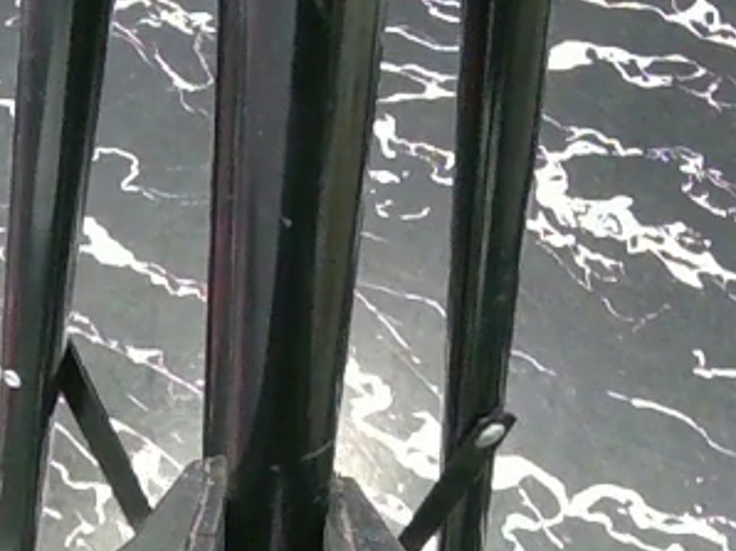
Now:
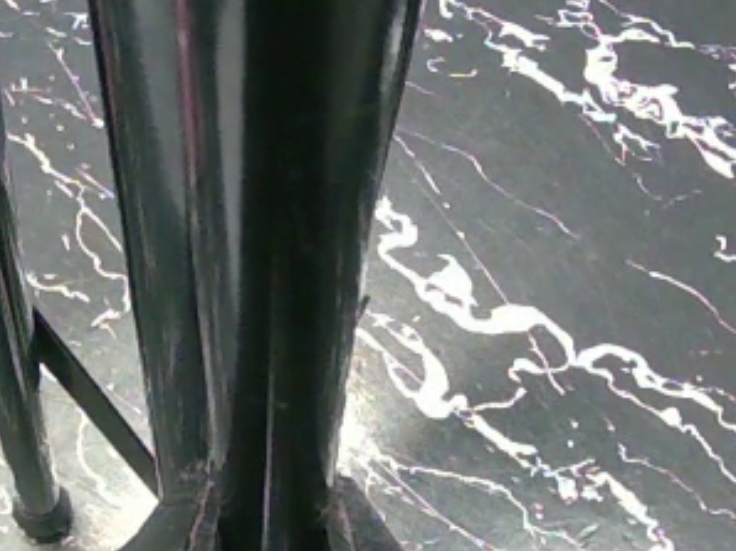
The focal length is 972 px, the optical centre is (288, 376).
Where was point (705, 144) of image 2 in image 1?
[668, 254]
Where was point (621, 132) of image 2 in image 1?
[582, 253]
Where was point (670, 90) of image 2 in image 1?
[625, 202]
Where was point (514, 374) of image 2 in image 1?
[509, 533]
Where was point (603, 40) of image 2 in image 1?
[551, 159]
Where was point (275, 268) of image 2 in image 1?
moved
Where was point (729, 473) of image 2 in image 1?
out of view
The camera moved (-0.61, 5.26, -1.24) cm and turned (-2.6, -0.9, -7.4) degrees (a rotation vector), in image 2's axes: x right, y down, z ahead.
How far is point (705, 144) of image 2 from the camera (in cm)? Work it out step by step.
Match in image 1: (668, 254)
Lens distortion: small
With the camera's turn undone = (668, 254) rotated by (2.6, 0.9, 7.4) degrees = (703, 260)
Shift in y = 260 - 144 = 116 px
Pixels from centre = 260 - 376 = -116 px
Depth = (focal length * move down - pixels from centre * move ahead) / shift = (972 * 5.26 - (-116) * (-1.24)) / 116 = (5112.72 - 143.84) / 116 = 4968.88 / 116 = 42.8 cm
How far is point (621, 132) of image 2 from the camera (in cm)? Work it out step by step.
Match in image 1: (582, 253)
Lens distortion: small
With the camera's turn undone = (582, 253) rotated by (2.6, 0.9, 7.4) degrees = (617, 248)
Shift in y = 248 - 132 = 116 px
Pixels from centre = 248 - 376 = -128 px
Depth = (focal length * move down - pixels from centre * move ahead) / shift = (972 * 5.26 - (-128) * (-1.24)) / 116 = (5112.72 - 158.72) / 116 = 4954 / 116 = 42.7 cm
